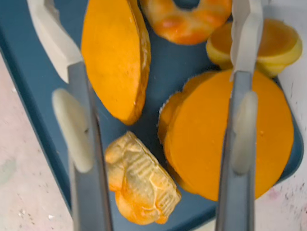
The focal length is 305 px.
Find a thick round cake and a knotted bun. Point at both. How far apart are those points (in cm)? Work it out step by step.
Thick round cake: pixel (193, 134), depth ≈ 26.0 cm
Knotted bun: pixel (141, 177), depth ≈ 26.2 cm
Gap in the image plane ≈ 5.6 cm
Depth gap = 26.2 - 26.0 = 0.2 cm
Straight-line distance = √(gap in the image plane² + depth gap²) = √(5.6² + 0.2²) = 5.6 cm
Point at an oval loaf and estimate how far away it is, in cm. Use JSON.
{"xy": [114, 43], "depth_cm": 29.5}
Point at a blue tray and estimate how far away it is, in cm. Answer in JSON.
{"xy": [10, 12], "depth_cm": 33.6}
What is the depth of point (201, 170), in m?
0.262
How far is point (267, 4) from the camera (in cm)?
37.7
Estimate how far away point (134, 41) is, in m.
0.290
